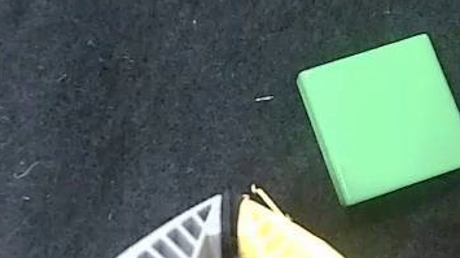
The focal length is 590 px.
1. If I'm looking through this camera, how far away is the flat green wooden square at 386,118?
0.145 m or so.
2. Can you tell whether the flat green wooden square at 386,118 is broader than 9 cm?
Nope.
